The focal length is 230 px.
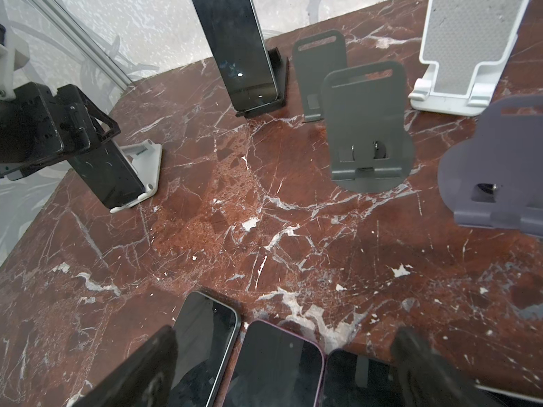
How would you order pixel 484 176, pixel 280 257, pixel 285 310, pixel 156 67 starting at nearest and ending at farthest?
pixel 484 176
pixel 285 310
pixel 280 257
pixel 156 67

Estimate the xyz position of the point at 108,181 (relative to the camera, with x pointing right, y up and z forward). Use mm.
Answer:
(-236, 29, 350)

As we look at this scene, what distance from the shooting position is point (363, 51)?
326mm

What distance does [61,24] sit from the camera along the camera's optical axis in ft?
1.970

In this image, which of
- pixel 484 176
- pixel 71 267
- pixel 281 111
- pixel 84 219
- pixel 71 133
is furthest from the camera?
pixel 84 219

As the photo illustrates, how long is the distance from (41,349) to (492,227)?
0.517 m

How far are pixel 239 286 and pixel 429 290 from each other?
16.8cm

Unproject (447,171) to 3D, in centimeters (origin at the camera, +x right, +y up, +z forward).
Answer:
(15.8, 2.6, 20.1)

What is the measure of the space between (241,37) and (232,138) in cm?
12.3

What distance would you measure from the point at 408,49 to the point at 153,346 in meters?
0.377

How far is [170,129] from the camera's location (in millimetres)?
458

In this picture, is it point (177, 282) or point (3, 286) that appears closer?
point (177, 282)

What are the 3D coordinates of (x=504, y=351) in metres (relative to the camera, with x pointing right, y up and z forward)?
(0.146, -0.087, 0.139)

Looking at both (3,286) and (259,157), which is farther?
(3,286)

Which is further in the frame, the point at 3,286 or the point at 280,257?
the point at 3,286

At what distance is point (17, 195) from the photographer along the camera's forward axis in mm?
564

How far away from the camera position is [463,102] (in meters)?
0.216

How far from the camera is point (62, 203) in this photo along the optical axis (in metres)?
0.505

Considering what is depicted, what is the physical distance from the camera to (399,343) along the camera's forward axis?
3.39 inches

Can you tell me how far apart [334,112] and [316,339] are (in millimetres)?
171

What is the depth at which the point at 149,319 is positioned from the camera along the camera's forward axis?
268 millimetres

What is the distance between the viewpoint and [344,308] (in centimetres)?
18.9

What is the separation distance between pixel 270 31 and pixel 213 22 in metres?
0.246
